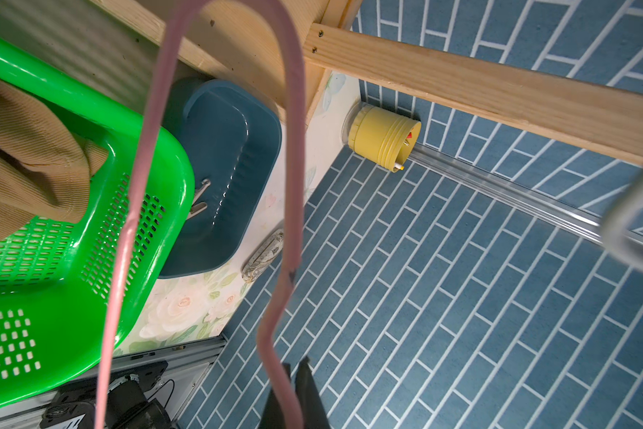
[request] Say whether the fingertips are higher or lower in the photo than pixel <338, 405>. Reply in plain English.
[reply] In the photo, the fingertips appear higher than pixel <338, 405>.
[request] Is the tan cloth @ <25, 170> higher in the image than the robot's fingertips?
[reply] Yes.
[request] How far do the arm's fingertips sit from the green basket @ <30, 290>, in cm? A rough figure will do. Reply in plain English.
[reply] The distance separating the green basket @ <30, 290> from the fingertips is 34 cm.
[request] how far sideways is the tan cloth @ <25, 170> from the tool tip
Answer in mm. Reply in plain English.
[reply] Relative to the jaws, the side-to-side position of the tan cloth @ <25, 170> is 212 mm to the left.
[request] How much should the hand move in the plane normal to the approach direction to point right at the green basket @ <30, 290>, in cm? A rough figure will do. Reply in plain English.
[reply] In the end effector's frame, pointing the fingers straight at the green basket @ <30, 290> calls for a shift of 29 cm to the left and 9 cm down.
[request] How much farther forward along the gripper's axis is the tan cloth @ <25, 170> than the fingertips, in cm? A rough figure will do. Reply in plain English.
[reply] In the gripper's forward direction, the gap from the tips to the tan cloth @ <25, 170> measures 13 cm.
